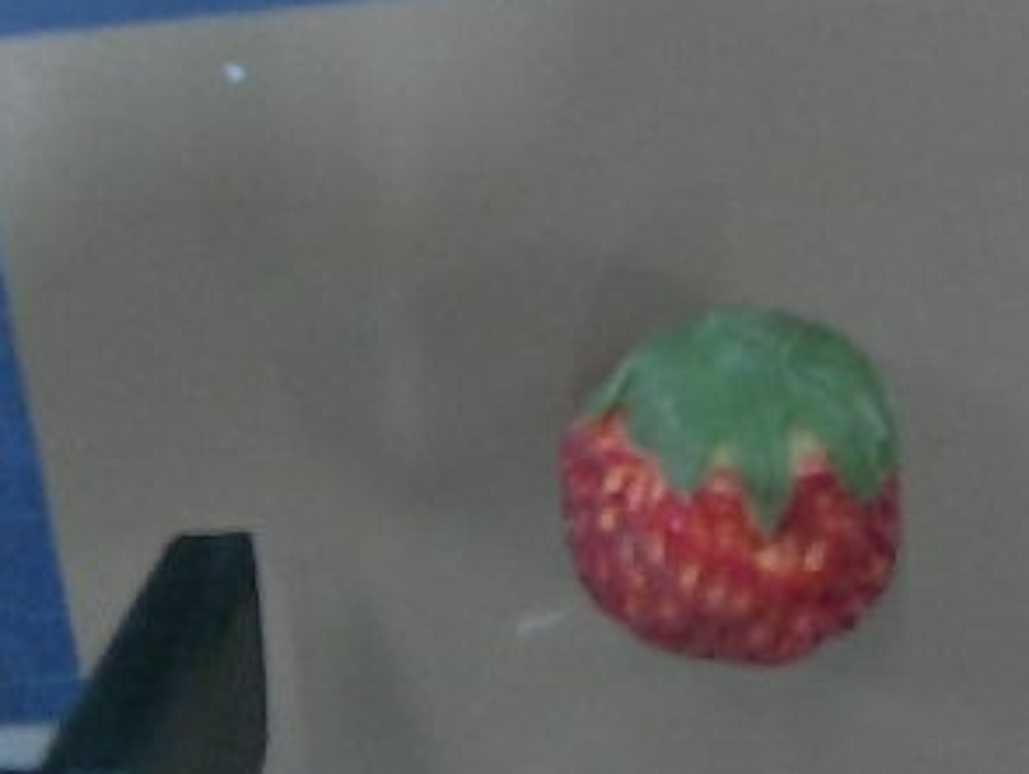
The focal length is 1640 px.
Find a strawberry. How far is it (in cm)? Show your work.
Position in the image: (729, 460)
Endpoints: (729, 309), (729, 656)
Apparent size = 656 − 309 = 347 px
Physical size ≈ 3.1 cm
Distance from the camera = focal length × physical size / apparent size = 1640 × 3.1 / 347 = 14.7 cm
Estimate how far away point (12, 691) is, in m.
0.163
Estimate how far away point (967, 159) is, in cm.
16.3
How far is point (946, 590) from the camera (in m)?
0.179
